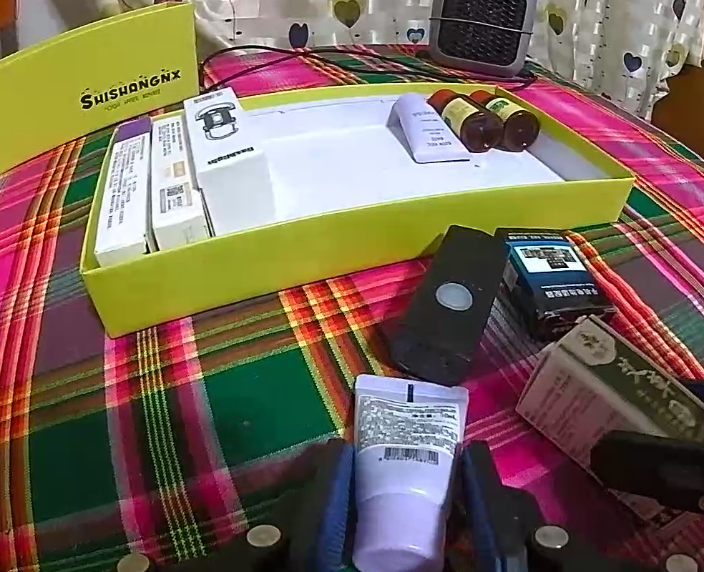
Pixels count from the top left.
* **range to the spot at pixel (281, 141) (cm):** 28.0
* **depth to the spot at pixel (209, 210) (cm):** 17.9
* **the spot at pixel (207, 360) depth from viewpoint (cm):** 15.5
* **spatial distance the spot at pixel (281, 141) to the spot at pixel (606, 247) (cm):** 21.1
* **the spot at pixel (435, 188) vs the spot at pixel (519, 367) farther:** spot at pixel (435, 188)
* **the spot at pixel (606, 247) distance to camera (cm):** 21.4
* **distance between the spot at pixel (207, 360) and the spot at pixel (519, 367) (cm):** 11.6
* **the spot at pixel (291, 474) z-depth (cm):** 12.4
